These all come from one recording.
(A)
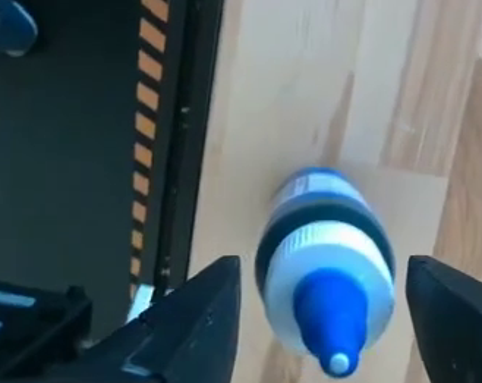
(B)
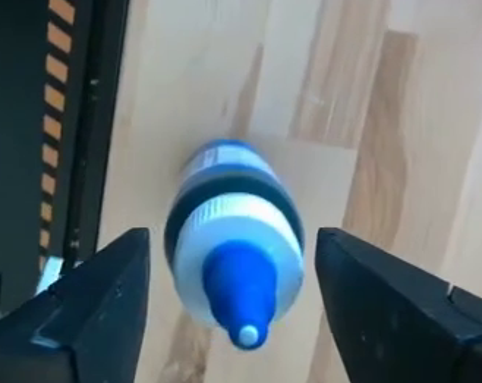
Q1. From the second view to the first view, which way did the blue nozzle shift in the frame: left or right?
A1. Right.

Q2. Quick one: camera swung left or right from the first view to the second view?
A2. Right.

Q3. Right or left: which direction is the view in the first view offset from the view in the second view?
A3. Left.

